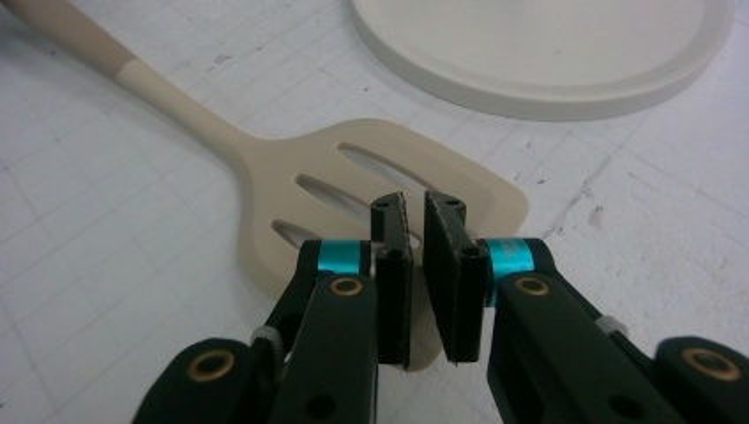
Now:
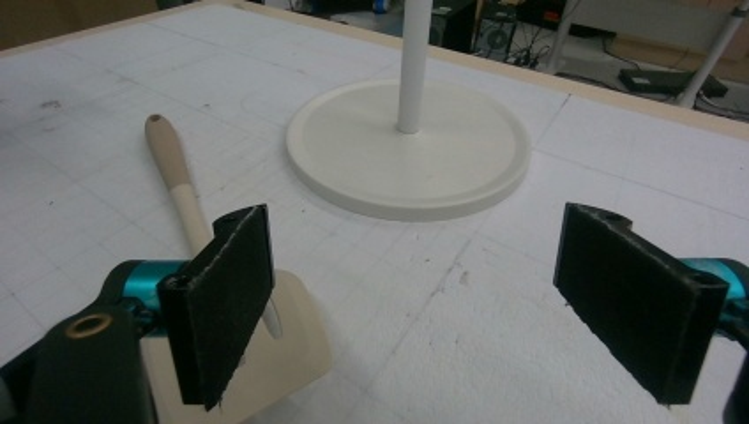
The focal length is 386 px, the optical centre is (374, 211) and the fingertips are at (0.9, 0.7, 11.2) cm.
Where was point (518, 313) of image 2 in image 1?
[678, 284]
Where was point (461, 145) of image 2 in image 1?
[613, 6]
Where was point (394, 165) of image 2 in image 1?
[505, 30]
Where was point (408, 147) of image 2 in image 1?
[528, 4]
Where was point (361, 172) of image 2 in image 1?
[454, 37]
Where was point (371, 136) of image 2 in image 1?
out of view
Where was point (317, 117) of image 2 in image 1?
out of view
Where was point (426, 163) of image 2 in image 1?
[554, 30]
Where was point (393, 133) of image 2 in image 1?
out of view
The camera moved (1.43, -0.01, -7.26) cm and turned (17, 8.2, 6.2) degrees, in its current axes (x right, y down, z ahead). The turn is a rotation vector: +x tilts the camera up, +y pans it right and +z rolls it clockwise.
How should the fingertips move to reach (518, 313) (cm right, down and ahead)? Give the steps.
Same point in image 1: (678, 284)
Lens distortion: small
With the camera's turn undone = (678, 284) rotated by (-17, -8.2, -6.2) degrees = (630, 367)
Disparity in x = 630 - 518 = 112 px
Pixels from centre = 630 - 374 = 256 px
Depth = (focal length · move right - pixels from centre · move ahead) / disparity = (386 · 1.43 - 256 · (-7.26)) / 112 = (551.98 - (-1858.56)) / 112 = 2410.54 / 112 = 21.5 cm
Right of the camera = (x - centre x) · depth / focal length = (518 - 374) · 21.5 / 386 = 8.0 cm
Down from the camera = (y - centre y) · depth / focal length = (313 - 211) · 21.5 / 386 = 5.7 cm
From the fingertips = (right, down, depth) - fingertips = (8.0, 5.7, 21.5) - (0.9, 0.7, 11.2) = (7.1, 5.0, 10.3) cm
Is that point where the fingertips would close? no
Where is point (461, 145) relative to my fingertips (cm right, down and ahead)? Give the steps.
Same point in image 1: (613, 6)
Lens distortion: small
With the camera's turn undone = (613, 6) rotated by (-17, -8.2, -6.2) degrees = (509, 127)
Disparity in x = 509 - 461 = 48 px
Pixels from centre = 509 - 374 = 135 px
Depth = (focal length · move right - pixels from centre · move ahead) / disparity = (386 · 1.43 - 135 · (-7.26)) / 48 = (551.98 - (-980.1)) / 48 = 1532.08 / 48 = 31.9 cm
Right of the camera = (x - centre x) · depth / focal length = (461 - 374) · 31.9 / 386 = 7.2 cm
Down from the camera = (y - centre y) · depth / focal length = (145 - 211) · 31.9 / 386 = -5.5 cm
From the fingertips = (right, down, depth) - fingertips = (7.2, -5.5, 31.9) - (0.9, 0.7, 11.2) = (6.3, -6.2, 20.7) cm
Is that point where the fingertips would close? no
